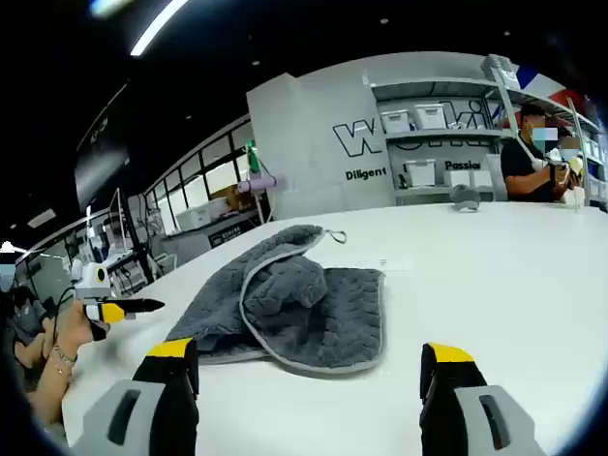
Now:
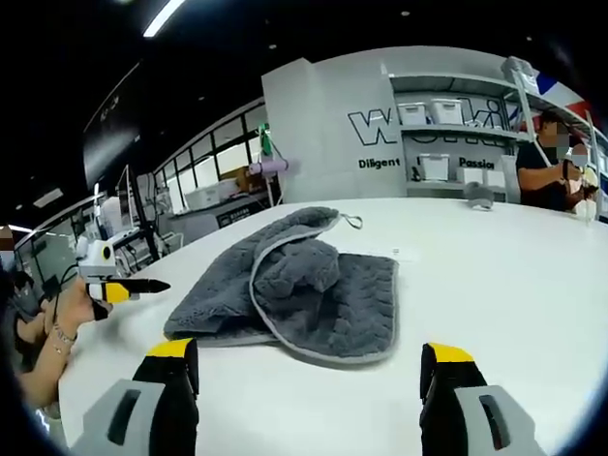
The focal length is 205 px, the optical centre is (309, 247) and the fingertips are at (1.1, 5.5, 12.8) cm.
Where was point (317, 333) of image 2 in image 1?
[308, 346]
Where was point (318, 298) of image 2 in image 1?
[305, 314]
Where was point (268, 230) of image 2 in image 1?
[256, 251]
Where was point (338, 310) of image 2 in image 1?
[326, 323]
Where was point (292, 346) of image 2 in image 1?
[284, 359]
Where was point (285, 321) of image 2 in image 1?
[275, 337]
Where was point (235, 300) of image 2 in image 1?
[228, 319]
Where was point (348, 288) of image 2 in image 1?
[334, 301]
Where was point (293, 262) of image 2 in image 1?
[280, 281]
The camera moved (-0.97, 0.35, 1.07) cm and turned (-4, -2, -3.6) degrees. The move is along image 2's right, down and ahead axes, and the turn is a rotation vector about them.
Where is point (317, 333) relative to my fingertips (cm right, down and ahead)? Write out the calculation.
Same point in image 1: (308, 346)
Lens distortion: small
Corrected for the turn = (308, 346) rotated by (4, 2, 3.6) degrees = (309, 329)
Parallax in x = 309 - 317 = -8 px, too small to triangulate
Depth by eye: about 19.9 cm
Right of the camera: about 0.8 cm
Down from the camera: about 8.9 cm
From the fingertips = (right, down, depth) - fingertips = (0.8, 8.9, 19.9) - (1.1, 5.5, 12.8) = (-0.3, 3.4, 7.1) cm
Between the fingers? no
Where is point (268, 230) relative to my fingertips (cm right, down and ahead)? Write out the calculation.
Same point in image 1: (256, 251)
Lens distortion: small
Corrected for the turn = (256, 251) rotated by (4, 2, 3.6) degrees = (264, 234)
Parallax in x = 264 - 268 = -4 px, too small to triangulate
Depth by eye: about 25.8 cm
Right of the camera = (x - centre x) * depth / focal length = (268 - 309) * 25.8 / 205 = -5.2 cm
Down from the camera = (y - centre y) * depth / focal length = (230 - 247) * 25.8 / 205 = -2.1 cm
From the fingertips = (right, down, depth) - fingertips = (-5.2, -2.1, 25.8) - (1.1, 5.5, 12.8) = (-6.3, -7.6, 13.0) cm
Between the fingers? no
